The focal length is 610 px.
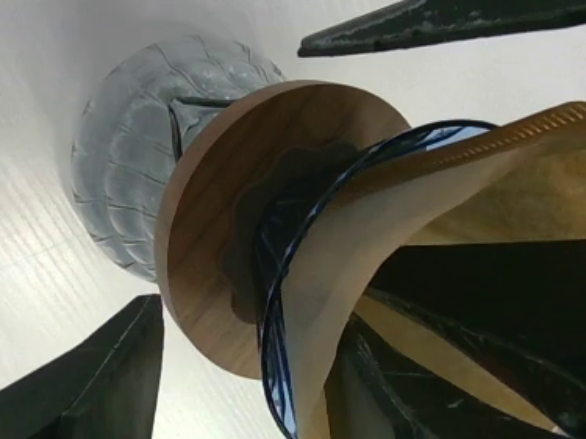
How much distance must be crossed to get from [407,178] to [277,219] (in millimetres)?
46

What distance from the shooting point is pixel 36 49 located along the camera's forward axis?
0.23 meters

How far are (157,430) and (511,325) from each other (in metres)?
0.24

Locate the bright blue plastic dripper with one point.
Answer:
[272,286]

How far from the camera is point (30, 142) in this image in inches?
9.50

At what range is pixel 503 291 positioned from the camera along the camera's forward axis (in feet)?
0.48

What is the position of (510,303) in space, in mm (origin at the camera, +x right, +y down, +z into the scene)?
(49, 19, 142)

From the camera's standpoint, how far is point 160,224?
17.8cm

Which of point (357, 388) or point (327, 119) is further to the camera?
point (327, 119)

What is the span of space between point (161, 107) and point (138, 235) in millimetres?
56

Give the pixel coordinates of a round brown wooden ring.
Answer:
(211, 224)

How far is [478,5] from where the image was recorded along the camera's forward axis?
0.11m

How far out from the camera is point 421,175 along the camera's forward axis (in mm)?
129

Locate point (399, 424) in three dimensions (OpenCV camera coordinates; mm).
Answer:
(13, 26, 78)

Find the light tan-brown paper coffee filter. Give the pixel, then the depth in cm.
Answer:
(524,185), 16.3 cm

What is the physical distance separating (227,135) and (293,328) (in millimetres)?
68

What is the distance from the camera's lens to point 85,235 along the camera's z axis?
0.27 m

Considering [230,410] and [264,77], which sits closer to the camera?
[264,77]

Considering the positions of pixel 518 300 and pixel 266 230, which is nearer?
pixel 518 300

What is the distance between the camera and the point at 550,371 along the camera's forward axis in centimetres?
12.2
